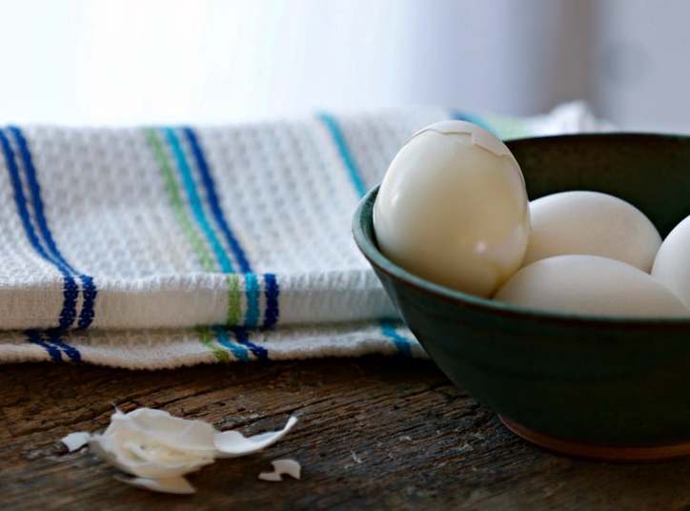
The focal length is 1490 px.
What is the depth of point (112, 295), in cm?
54.7
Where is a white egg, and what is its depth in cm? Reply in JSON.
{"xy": [591, 288], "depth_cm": 45.8}
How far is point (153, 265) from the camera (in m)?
0.60
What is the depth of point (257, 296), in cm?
56.5
